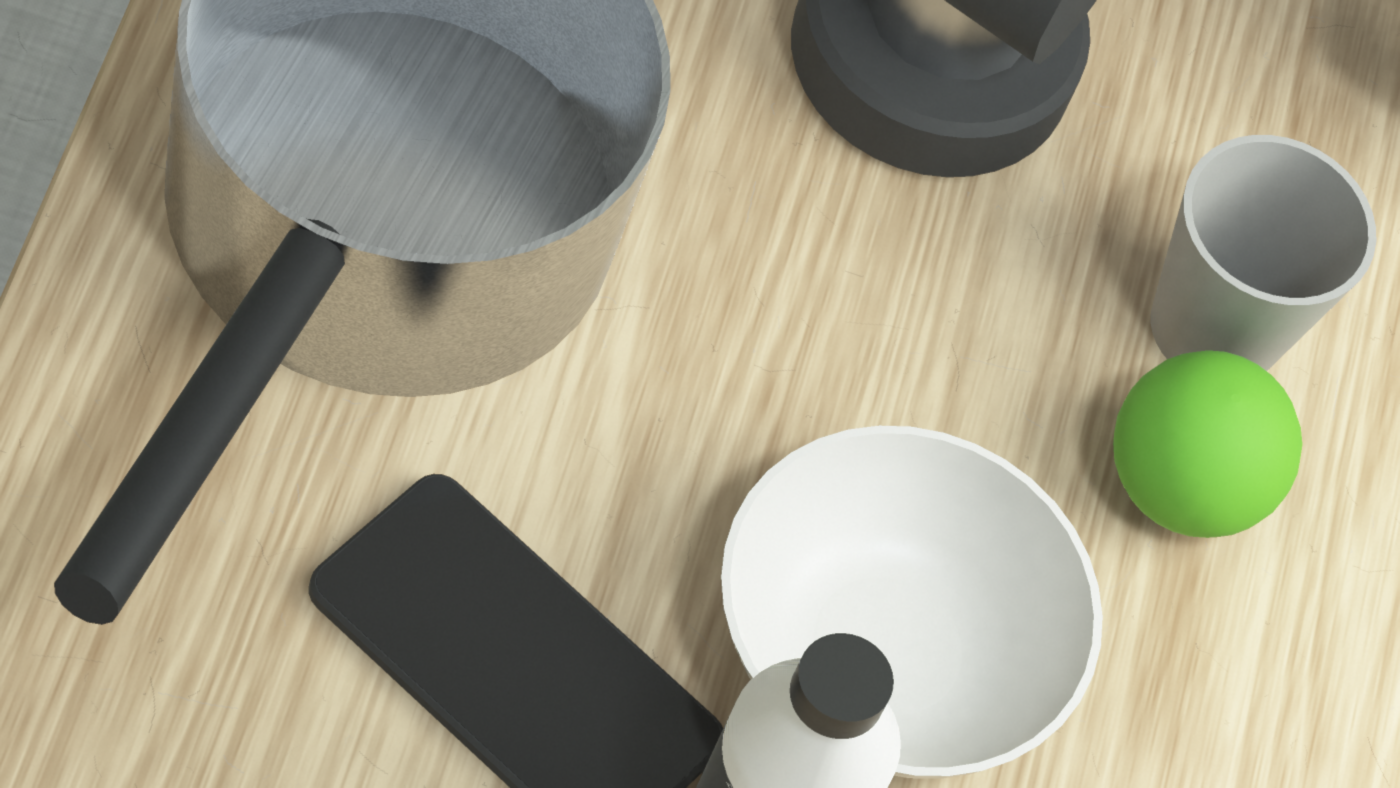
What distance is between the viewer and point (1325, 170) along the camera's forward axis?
142.8cm

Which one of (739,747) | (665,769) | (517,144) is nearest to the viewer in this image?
(739,747)

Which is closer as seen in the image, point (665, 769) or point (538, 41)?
point (665, 769)

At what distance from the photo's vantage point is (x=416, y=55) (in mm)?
1463

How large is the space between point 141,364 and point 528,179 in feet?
0.53

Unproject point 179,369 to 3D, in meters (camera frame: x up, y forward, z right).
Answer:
(0.009, 1.384, -0.182)

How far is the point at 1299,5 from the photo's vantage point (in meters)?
1.56

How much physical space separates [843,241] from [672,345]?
0.08 metres

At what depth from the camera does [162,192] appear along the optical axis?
1.42 metres

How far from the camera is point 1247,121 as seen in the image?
1526mm

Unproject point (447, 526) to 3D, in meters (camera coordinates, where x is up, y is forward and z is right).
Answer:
(-0.046, 1.364, -0.087)

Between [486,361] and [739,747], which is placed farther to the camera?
[486,361]

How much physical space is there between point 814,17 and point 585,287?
15.4 cm

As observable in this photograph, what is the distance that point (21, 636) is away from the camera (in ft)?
4.34

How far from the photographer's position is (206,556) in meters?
1.35

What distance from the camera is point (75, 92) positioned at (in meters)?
2.17

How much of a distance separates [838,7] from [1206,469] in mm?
231
